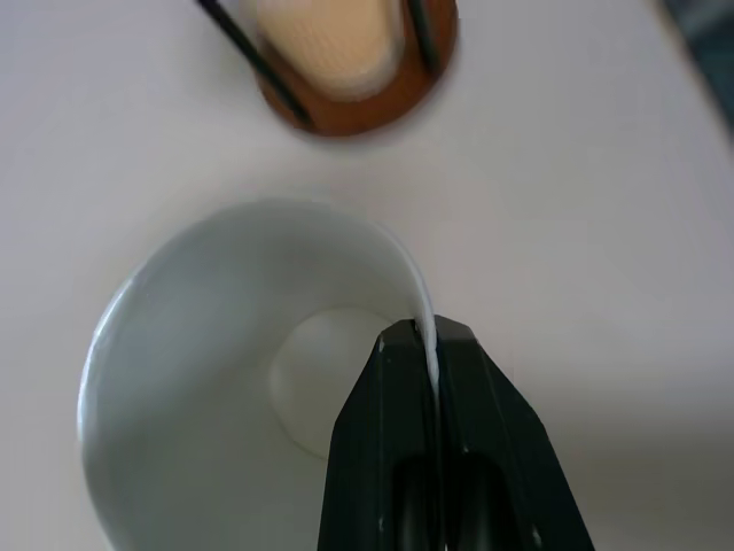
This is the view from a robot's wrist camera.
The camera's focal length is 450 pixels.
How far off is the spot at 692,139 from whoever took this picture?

~19.0 centimeters

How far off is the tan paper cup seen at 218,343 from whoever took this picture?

~11.8 centimeters

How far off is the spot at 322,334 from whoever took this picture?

~14.5 centimeters

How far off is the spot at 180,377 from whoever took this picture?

~10.5 centimeters

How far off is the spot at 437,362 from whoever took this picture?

~7.3 centimeters

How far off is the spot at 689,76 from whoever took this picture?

~19.3 centimeters

